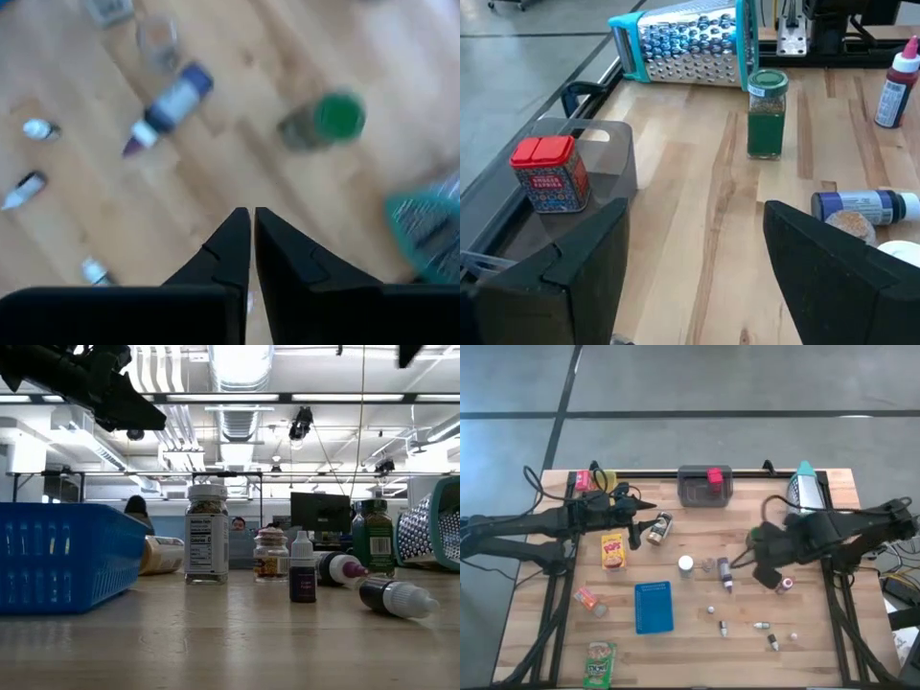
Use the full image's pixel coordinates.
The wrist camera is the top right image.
1. am i left of the green-lidded jar at (766, 115)
yes
2. How far into the scene is the green-lidded jar at (766, 115), counting from the camera?
40.8 cm
